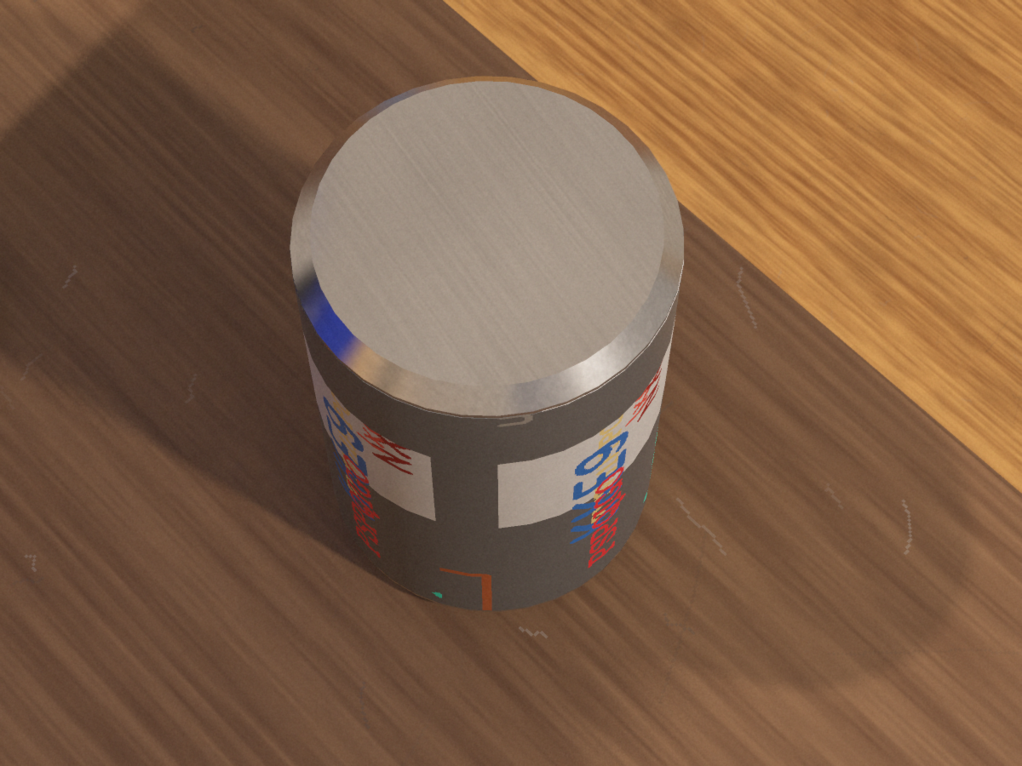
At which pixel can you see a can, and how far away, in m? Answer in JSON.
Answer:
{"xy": [488, 334], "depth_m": 0.365}

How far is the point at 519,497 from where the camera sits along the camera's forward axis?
15.62 inches

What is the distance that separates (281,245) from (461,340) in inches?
5.78

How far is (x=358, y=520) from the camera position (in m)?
0.442

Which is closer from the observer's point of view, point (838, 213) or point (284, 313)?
point (284, 313)

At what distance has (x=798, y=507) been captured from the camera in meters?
0.470

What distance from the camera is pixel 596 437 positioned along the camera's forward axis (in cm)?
38.6

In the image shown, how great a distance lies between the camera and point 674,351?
488 millimetres

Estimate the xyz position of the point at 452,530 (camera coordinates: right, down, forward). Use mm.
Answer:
(-12, 30, 413)

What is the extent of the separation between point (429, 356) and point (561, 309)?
0.084 ft

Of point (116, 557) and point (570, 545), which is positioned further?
point (116, 557)

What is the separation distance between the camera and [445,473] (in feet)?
1.271

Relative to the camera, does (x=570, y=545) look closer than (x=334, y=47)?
Yes

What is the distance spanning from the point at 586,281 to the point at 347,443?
66mm

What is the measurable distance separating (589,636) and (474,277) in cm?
11.7

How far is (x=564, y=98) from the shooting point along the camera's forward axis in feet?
1.274

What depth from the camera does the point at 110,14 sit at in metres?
0.532

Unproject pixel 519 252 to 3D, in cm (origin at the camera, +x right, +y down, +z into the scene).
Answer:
(0.2, -2.4, 37.3)
